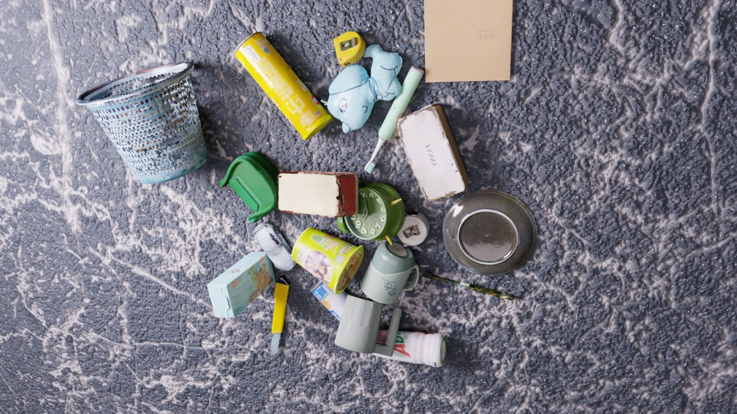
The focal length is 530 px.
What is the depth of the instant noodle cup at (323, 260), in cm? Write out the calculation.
Endpoints: (299, 236), (355, 274)
Physical size ≈ 13.9 cm
Size in the image = sqrt((355 - 299)^2 + (274 - 236)^2) = 68 px
Distance from the camera = focal length * physical size / size in the image = 530 * 13.9 / 68 = 108.3 cm
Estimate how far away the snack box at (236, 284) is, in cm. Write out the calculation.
Endpoints: (212, 306), (271, 262)
Physical size ≈ 15.8 cm
Size in the image = sqrt((271 - 212)^2 + (306 - 262)^2) = 74 px
Distance from the camera = focal length * physical size / size in the image = 530 * 15.8 / 74 = 113.2 cm
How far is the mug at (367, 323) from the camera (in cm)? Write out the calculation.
Endpoints: (340, 320), (397, 334)
Physical size ≈ 12.0 cm
Size in the image = sqrt((397 - 340)^2 + (334 - 320)^2) = 59 px
Distance from the camera = focal length * physical size / size in the image = 530 * 12.0 / 59 = 107.8 cm
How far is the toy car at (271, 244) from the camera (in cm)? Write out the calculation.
Endpoints: (259, 224), (291, 269)
Physical size ≈ 12.2 cm
Size in the image = sqrt((291 - 259)^2 + (269 - 224)^2) = 55 px
Distance from the camera = focal length * physical size / size in the image = 530 * 12.2 / 55 = 117.6 cm
